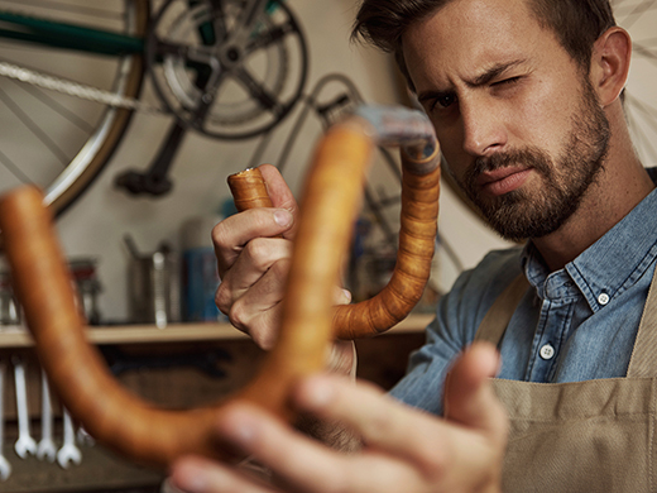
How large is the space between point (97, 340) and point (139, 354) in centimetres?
23

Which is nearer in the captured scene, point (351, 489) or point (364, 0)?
point (351, 489)

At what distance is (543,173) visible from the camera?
80 centimetres

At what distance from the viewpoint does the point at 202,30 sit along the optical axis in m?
1.49

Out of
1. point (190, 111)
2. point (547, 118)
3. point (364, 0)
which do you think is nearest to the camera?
point (547, 118)

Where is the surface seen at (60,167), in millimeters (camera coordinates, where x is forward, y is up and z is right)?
(1513, 179, -610)

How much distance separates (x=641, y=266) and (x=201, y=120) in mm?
944

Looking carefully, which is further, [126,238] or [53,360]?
[126,238]

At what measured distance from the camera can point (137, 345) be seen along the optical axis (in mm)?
1475

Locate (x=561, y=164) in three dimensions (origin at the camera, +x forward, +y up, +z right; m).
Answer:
(0.81, 0.10, 0.28)

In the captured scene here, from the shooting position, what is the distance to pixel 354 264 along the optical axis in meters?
1.58

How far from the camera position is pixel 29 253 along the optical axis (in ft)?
0.95

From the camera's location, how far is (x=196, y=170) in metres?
1.62

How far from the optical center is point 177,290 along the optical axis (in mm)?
1412

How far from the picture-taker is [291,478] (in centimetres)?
27

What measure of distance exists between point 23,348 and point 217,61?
73cm

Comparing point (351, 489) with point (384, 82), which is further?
point (384, 82)

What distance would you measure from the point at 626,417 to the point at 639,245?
0.22 metres

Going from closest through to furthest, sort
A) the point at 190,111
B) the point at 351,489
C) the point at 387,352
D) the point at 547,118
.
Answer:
the point at 351,489 < the point at 547,118 < the point at 190,111 < the point at 387,352

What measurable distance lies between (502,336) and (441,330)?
12 cm

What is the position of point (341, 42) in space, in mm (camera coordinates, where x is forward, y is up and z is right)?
(1823, 559, 36)

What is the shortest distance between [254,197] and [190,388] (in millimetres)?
980

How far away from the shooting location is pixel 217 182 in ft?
5.36
